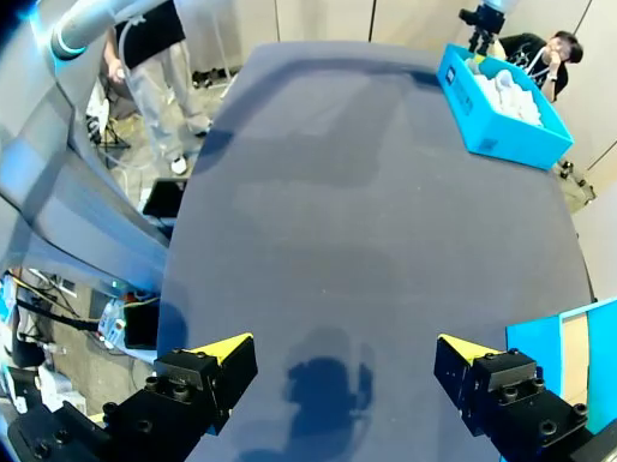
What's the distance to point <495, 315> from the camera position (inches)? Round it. Approx. 14 in.
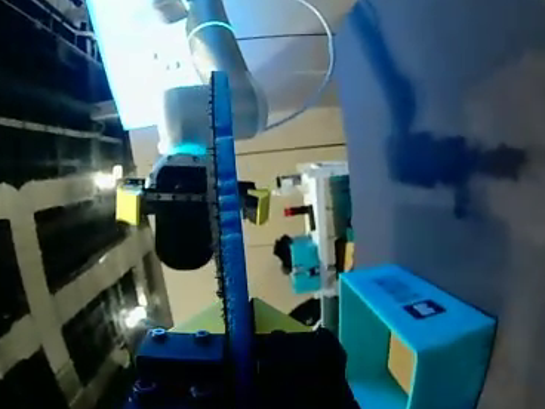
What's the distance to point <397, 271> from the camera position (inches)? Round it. Approx. 25 in.
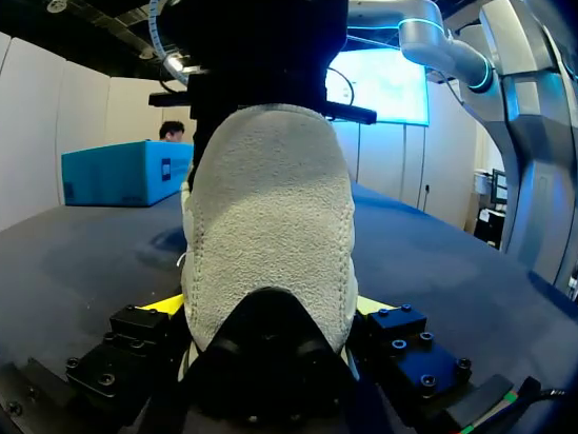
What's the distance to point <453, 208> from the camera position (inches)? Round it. Approx. 85 in.
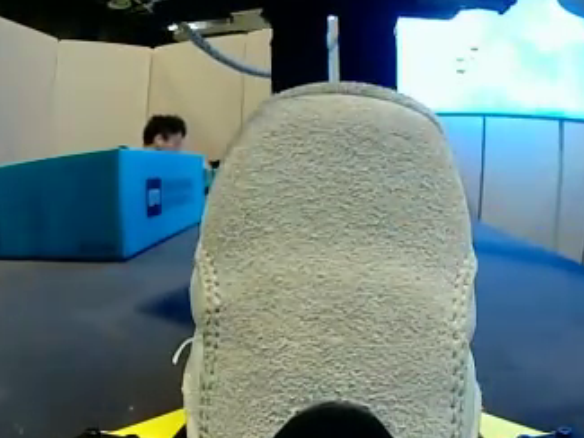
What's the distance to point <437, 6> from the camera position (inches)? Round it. Approx. 5 in.
